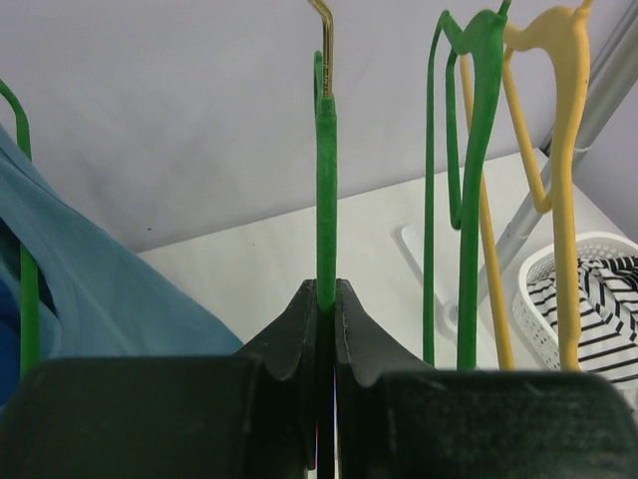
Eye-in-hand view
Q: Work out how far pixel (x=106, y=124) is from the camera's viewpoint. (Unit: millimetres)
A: The depth is 478 mm.
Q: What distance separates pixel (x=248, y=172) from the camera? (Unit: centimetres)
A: Roughly 62.1 cm from the viewpoint.
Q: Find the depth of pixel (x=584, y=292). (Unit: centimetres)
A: 57.1 cm, roughly.
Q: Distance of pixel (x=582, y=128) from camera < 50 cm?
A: yes
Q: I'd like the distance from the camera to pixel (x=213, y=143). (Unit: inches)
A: Somewhere near 21.9 in.
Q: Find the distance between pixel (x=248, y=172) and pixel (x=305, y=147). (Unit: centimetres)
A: I get 9.9 cm.
